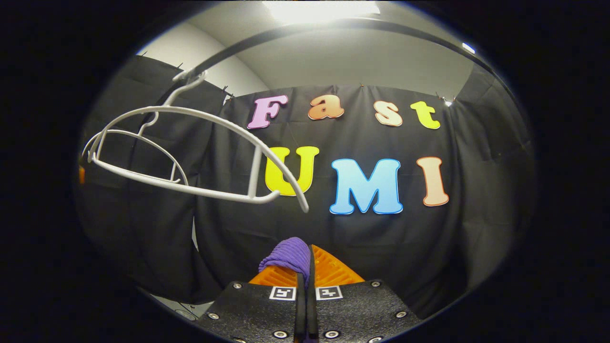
### dist the spot at column 266, row 81 to the spot at column 199, row 209? Answer in centimeters.
From the spot at column 266, row 81 to the spot at column 199, row 209 it is 240.0cm.

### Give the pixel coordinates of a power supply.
I can't see the power supply here.

### Okay, how far behind the purple garment at column 287, row 255 does the spot at column 195, row 130 sit? Answer in centimeters.
The distance from the camera to the spot at column 195, row 130 exceeds that to the purple garment at column 287, row 255 by 71.7cm.

### Length of the straight line joining the spot at column 268, row 249 and the spot at column 427, row 170? Answer in centimeters.
The real-world distance between the spot at column 268, row 249 and the spot at column 427, row 170 is approximately 92.8cm.

